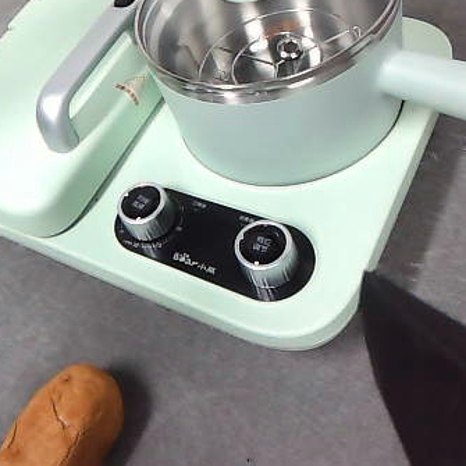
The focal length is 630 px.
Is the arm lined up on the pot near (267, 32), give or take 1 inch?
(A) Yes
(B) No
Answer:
(B)
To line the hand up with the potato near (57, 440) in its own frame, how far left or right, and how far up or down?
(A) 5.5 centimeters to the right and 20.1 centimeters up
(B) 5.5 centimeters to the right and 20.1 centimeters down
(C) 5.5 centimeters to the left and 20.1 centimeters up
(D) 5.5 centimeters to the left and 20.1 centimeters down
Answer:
(D)
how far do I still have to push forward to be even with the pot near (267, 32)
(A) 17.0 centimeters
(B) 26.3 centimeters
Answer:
(B)
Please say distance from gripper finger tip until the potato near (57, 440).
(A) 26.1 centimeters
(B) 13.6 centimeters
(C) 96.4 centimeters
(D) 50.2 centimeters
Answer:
(A)
